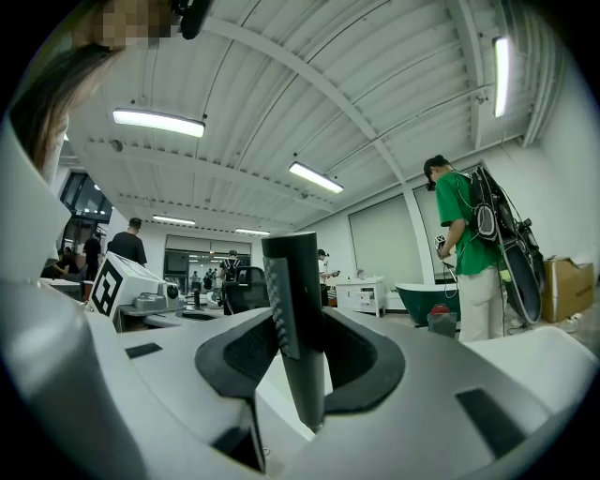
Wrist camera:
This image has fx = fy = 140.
the surface at (336,232) distance from lens: 407 cm.
the surface at (315,114) or the surface at (303,172) in front: The surface at (315,114).
Distance (the surface at (326,150), the surface at (352,292)): 281 cm.
the surface at (303,194) depth estimate: 277 cm.
the surface at (336,232) distance from the surface at (352,205): 88 cm.
the surface at (326,150) z distance from camera: 208 cm.
camera depth of the surface at (352,292): 285 cm.
